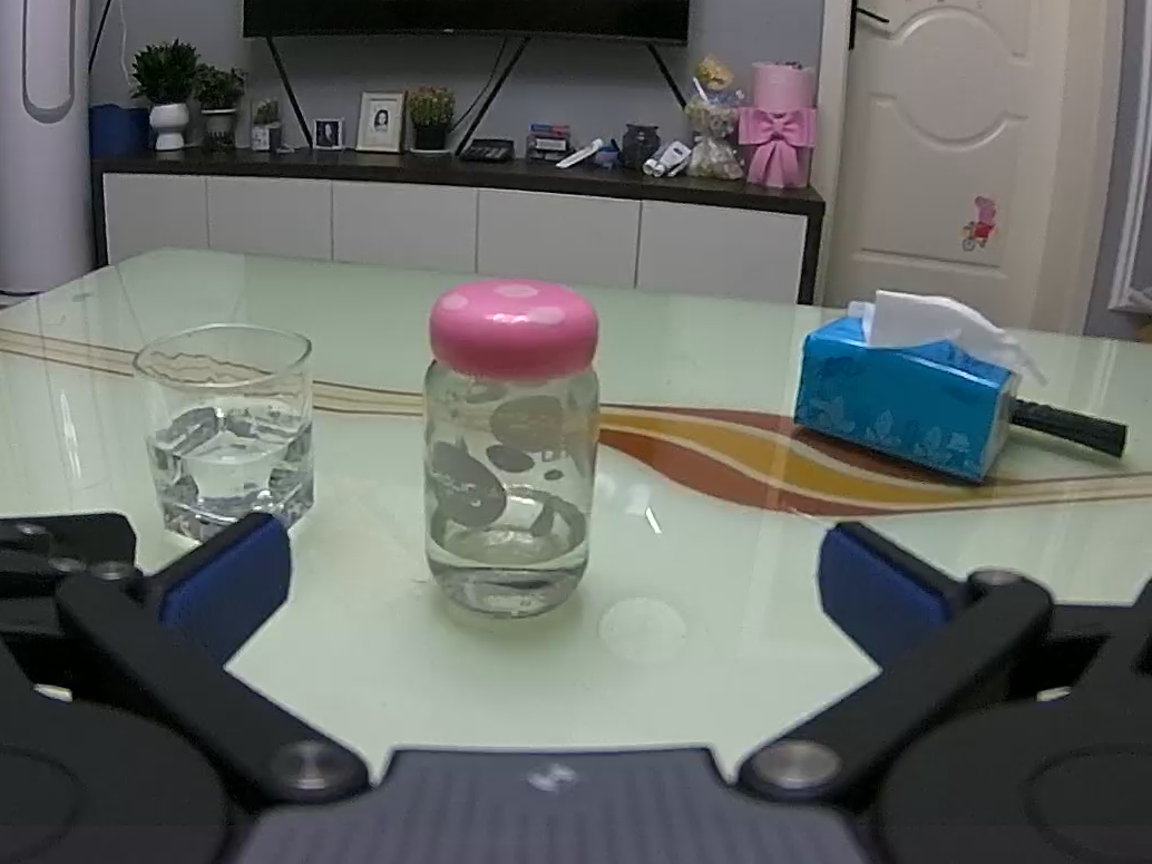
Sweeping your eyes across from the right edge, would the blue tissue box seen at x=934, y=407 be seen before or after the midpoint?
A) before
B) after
A)
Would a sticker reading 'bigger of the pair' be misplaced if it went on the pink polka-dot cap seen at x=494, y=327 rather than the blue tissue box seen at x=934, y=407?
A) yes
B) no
A)
